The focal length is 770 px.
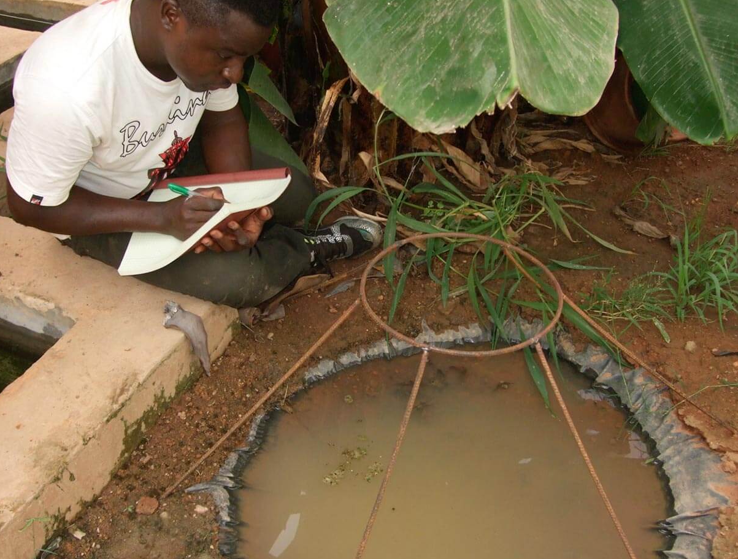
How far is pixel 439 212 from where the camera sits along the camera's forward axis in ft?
7.78

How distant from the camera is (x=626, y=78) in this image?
2.49m

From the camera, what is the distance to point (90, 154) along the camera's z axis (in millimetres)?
1697

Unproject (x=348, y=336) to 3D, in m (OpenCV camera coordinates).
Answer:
(-0.06, 0.16, 2.17)

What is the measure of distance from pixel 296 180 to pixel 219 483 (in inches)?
36.6

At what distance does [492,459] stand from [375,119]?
1.06m

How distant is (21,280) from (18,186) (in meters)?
0.43

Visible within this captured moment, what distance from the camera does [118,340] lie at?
1.87 metres

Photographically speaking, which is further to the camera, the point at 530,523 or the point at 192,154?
the point at 192,154

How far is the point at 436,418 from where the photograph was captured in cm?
202

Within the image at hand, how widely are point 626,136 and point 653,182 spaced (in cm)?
18

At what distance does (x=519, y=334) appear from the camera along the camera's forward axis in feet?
7.14

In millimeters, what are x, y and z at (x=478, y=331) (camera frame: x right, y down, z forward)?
(309, 147, 2201)

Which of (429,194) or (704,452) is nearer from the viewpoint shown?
(704,452)

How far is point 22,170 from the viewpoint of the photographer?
1.65m

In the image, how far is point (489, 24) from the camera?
136cm

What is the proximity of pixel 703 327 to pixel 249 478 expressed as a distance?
128 cm

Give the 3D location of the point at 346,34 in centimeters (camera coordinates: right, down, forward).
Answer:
(-4, -47, 146)

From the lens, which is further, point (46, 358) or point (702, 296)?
point (702, 296)

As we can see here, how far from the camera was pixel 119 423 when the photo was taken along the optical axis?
1765 millimetres

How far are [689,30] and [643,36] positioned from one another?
0.33 feet
